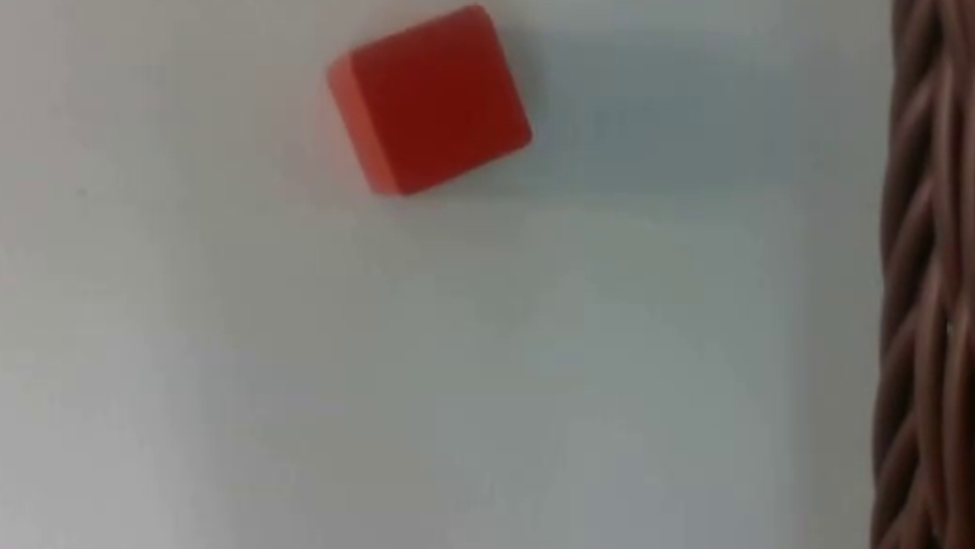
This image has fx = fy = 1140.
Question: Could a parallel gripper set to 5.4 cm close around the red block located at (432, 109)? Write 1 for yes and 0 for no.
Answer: 1

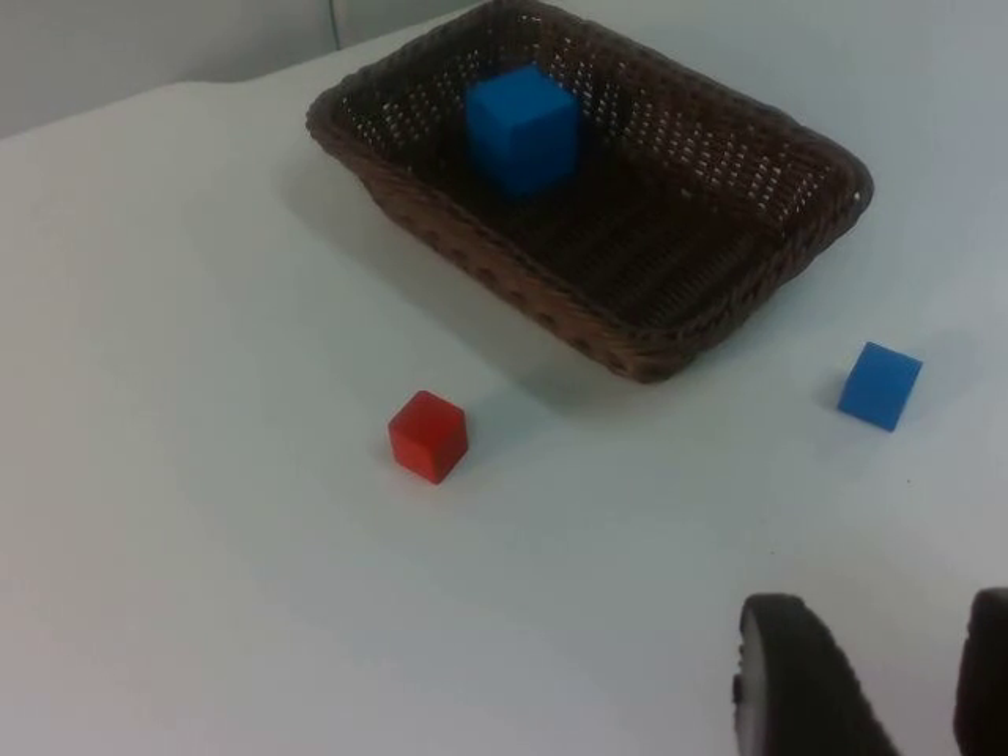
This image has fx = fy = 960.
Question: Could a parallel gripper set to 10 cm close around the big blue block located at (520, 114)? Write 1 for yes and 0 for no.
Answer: 1

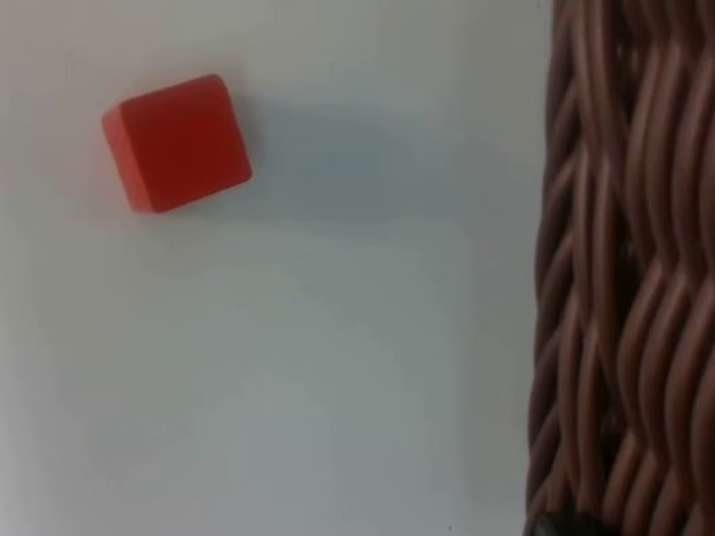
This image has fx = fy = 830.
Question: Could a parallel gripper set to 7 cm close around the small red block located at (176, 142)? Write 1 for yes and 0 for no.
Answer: 1

